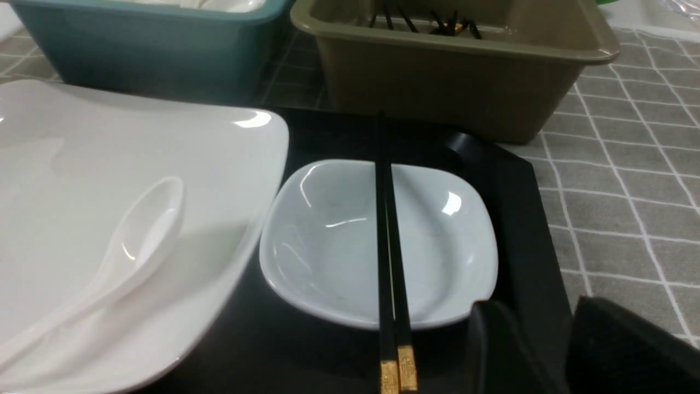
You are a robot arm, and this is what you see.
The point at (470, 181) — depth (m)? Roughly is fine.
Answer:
approx. 0.35 m
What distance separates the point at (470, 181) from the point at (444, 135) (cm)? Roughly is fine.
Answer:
approx. 5 cm
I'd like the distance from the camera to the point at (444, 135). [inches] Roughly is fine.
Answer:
approx. 15 in
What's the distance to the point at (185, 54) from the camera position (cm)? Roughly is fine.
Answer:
approx. 38 cm
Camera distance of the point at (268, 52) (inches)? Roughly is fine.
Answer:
approx. 17 in
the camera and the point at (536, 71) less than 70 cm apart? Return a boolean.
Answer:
true
